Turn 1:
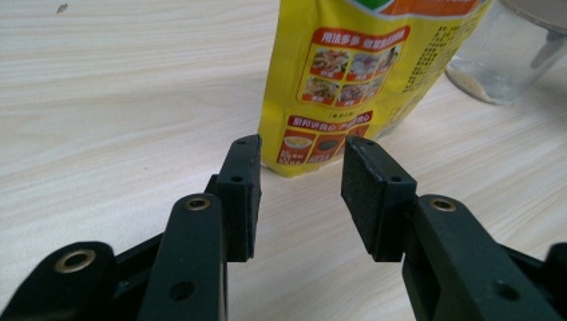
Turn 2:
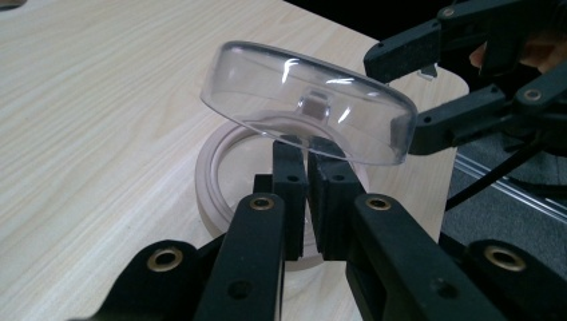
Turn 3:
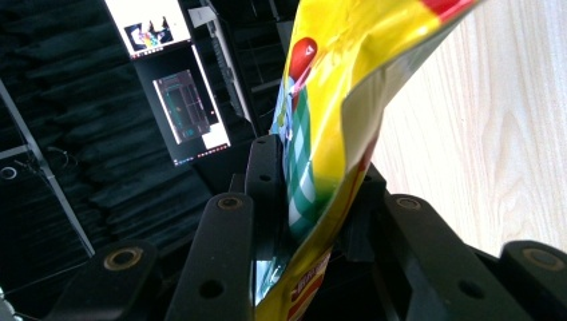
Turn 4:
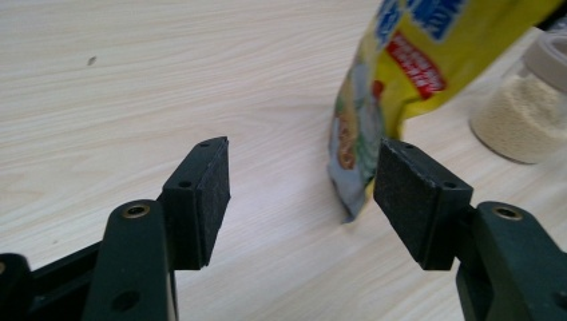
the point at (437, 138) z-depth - 28.3 centimetres.
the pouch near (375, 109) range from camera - 15.7 centimetres.
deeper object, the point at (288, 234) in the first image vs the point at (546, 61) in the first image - The point at (546, 61) in the first image.
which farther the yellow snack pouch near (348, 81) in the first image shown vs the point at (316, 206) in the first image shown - The point at (316, 206) in the first image shown.
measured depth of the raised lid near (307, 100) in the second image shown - 8.3 centimetres.
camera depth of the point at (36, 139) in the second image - 22.7 centimetres.
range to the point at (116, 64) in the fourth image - 28.0 centimetres.
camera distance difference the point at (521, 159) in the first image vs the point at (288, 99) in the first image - 10.4 centimetres.
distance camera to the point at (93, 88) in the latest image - 25.5 centimetres.
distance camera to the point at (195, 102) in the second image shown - 27.7 centimetres.
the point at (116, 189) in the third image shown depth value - 203.0 centimetres.
